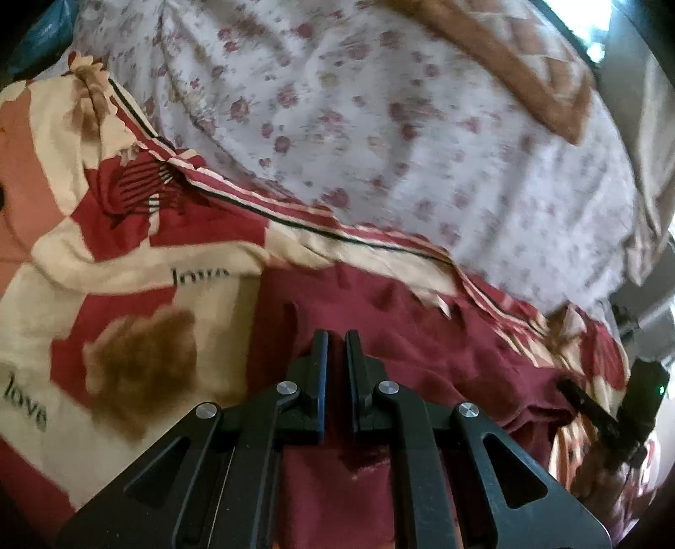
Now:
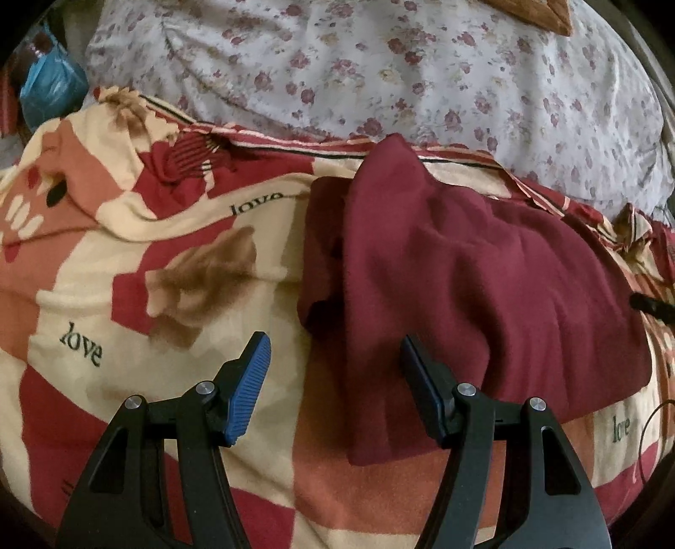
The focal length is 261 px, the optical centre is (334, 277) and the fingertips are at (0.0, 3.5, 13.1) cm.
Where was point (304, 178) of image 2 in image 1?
[255, 251]
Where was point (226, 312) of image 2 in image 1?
[169, 416]
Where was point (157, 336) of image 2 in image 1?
[101, 418]
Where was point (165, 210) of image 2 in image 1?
[103, 252]
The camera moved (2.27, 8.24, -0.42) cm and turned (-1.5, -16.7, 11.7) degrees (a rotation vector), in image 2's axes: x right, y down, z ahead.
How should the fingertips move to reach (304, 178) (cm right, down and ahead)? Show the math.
In image 1: (255, 251)
Lens distortion: too large to triangulate
Estimated depth ~ 26.4 cm
Right of the camera ~ -3.2 cm
Down from the camera ~ -10.6 cm
From the fingertips = (right, down, depth) - fingertips = (-3.2, -10.6, 26.4) - (0.0, 3.5, 13.1) = (-3.2, -14.1, 13.3) cm
Between the fingers? no
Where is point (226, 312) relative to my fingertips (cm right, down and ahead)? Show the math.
In image 1: (169, 416)
Lens distortion: too large to triangulate
Estimated depth ~ 15.9 cm
Right of the camera ~ -7.1 cm
Down from the camera ~ 2.3 cm
From the fingertips = (right, down, depth) - fingertips = (-7.1, 2.3, 15.9) - (0.0, 3.5, 13.1) = (-7.1, -1.2, 2.8) cm
Between the fingers? no
